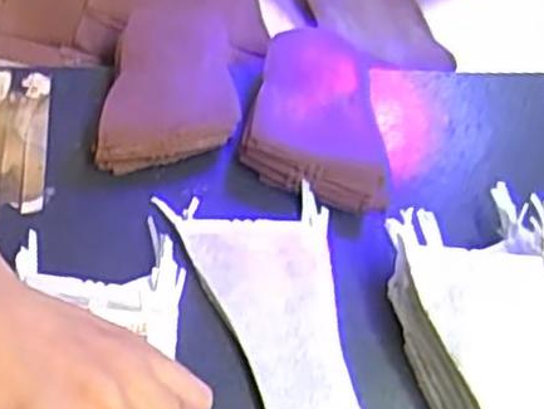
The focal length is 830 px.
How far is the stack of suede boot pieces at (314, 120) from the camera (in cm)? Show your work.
Endpoints: (323, 30), (323, 204)
Real span ≈ 8.2 cm
Apparent span = 204 - 30 = 174 px
Depth = focal length · real span / apparent span = 830 · 8.2 / 174 = 39.1 cm
